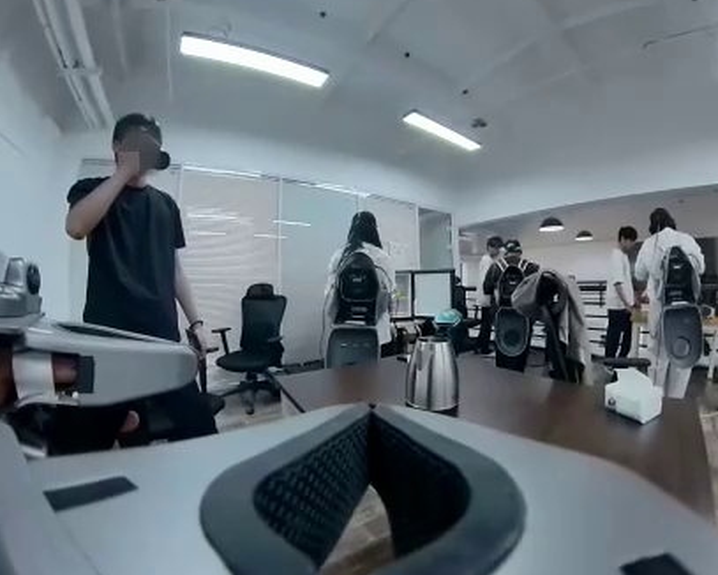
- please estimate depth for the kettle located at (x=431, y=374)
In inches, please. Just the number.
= 26.9
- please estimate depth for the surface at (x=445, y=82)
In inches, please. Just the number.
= 111.4
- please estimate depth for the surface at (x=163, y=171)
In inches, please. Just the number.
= 92.1
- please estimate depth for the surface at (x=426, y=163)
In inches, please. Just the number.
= 166.0
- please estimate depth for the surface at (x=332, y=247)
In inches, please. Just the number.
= 132.7
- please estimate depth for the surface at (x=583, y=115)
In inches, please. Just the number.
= 103.0
